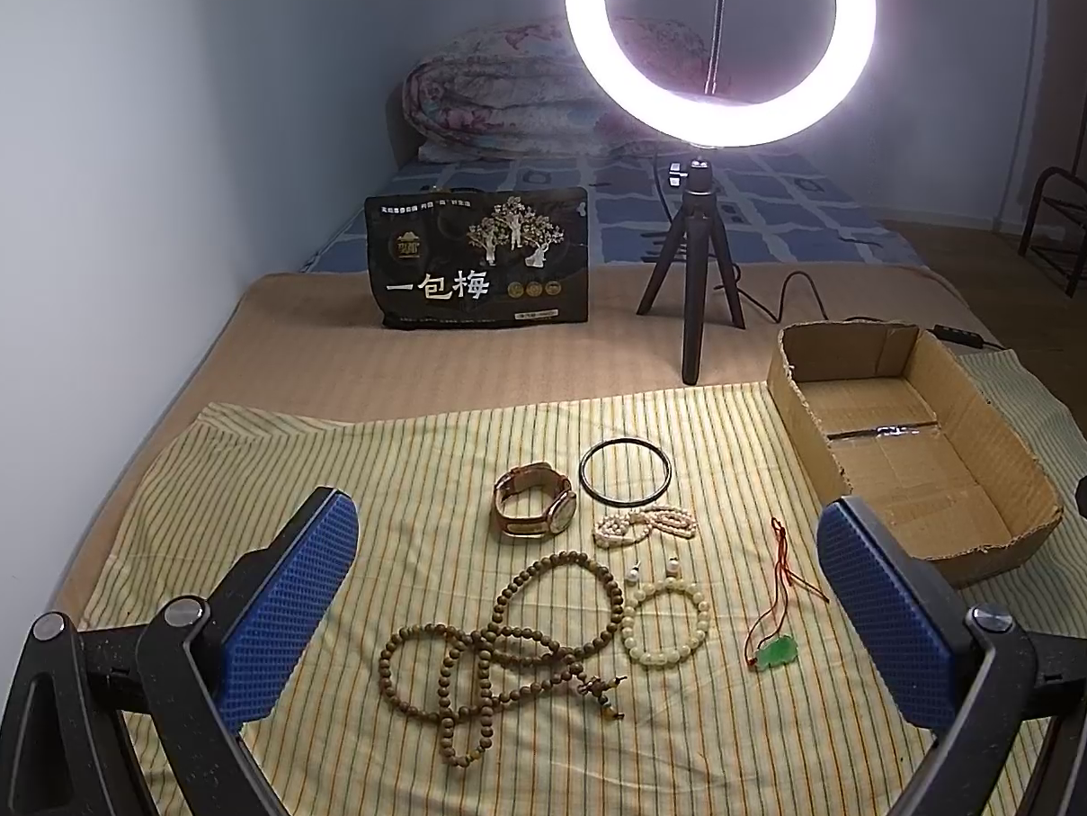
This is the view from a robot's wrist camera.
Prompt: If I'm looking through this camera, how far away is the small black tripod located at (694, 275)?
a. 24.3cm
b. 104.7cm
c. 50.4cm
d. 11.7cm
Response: c.

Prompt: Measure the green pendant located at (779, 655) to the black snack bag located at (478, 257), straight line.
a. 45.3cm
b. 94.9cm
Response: a.

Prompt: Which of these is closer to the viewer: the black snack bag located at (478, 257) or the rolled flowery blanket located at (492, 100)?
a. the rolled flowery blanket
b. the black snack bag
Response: b.

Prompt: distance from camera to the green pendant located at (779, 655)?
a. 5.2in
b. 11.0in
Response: b.

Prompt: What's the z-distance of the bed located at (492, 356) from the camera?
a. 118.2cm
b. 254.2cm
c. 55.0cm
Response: c.

